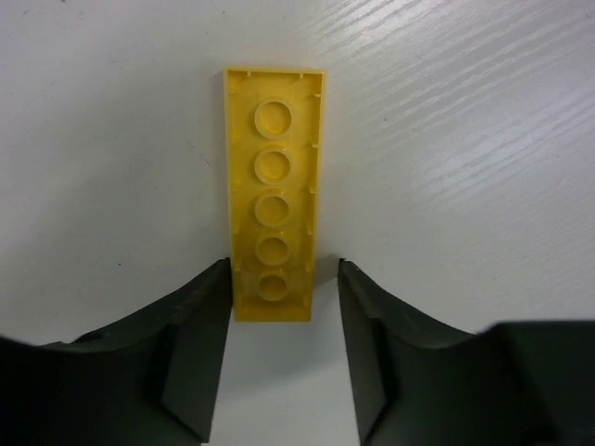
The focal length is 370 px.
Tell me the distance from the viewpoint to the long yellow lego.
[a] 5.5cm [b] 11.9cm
b
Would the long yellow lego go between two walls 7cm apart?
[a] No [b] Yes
b
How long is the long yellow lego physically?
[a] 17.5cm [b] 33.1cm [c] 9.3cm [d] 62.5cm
c
